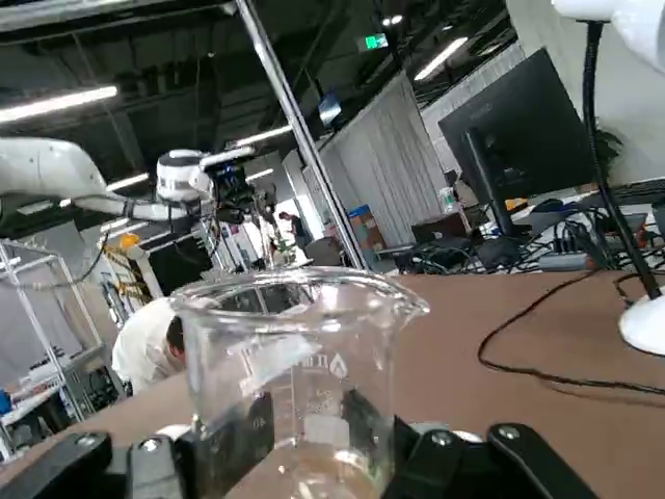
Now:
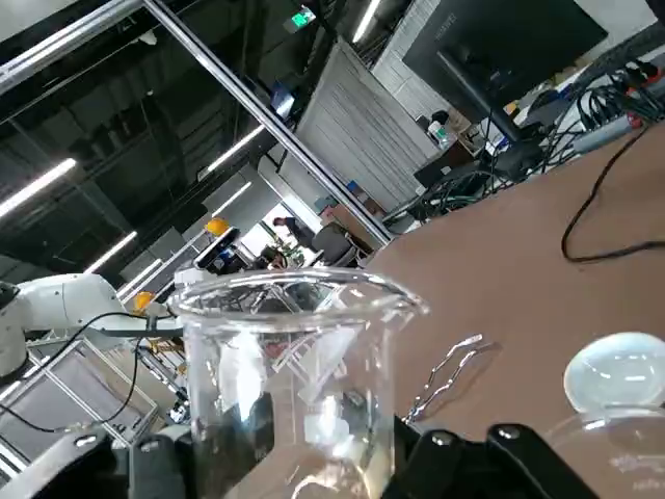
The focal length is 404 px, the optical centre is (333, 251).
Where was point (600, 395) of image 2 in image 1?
hidden
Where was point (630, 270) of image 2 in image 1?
[511, 386]
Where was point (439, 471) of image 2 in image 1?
on the gripper
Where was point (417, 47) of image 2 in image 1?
[453, 118]
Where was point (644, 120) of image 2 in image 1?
[596, 265]
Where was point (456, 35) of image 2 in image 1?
[486, 124]
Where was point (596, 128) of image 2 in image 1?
[562, 254]
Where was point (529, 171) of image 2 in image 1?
[500, 266]
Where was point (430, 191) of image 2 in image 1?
[417, 249]
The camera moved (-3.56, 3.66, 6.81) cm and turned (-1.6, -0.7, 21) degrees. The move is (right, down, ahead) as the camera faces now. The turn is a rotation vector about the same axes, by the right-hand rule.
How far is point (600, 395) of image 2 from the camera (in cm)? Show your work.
In image 1: hidden, so can't triangulate
Depth ≈ 25.7 cm
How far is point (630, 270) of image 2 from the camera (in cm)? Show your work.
In image 1: (511, 386)
Lens distortion: small
Without the rotation = (511, 386) rotated by (1.6, 0.7, -21) degrees = (550, 301)
Parallax in x = 550 - 630 = -80 px
Pixels from centre = 550 - 333 = 217 px
Depth = (focal length · move right - pixels from centre · move ahead) / parallax = (404 · (-3.56) - 217 · 6.81) / (-80) = (-1438.24 - 1477.77) / (-80) = -2916.01 / (-80) = 36.5 cm
